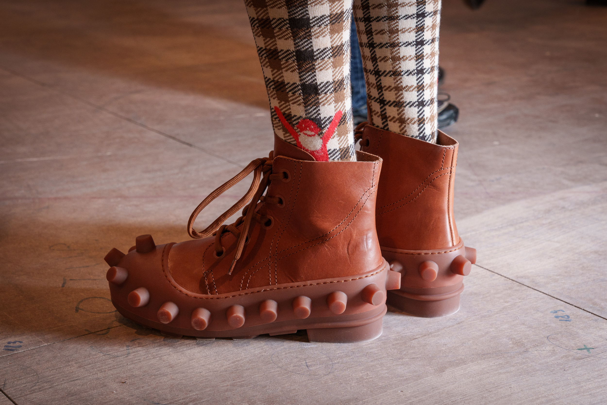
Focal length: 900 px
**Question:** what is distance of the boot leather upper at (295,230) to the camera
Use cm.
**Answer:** 95.0 centimeters.

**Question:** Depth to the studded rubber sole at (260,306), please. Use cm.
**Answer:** 96.0 centimeters.

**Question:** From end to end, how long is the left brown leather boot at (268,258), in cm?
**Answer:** 28.9 centimeters.

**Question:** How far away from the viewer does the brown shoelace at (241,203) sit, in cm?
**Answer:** 96.2 centimeters.

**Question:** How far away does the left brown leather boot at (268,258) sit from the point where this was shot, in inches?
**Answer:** 37.9 inches.

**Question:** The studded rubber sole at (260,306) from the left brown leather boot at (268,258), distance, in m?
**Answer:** 0.051 meters.

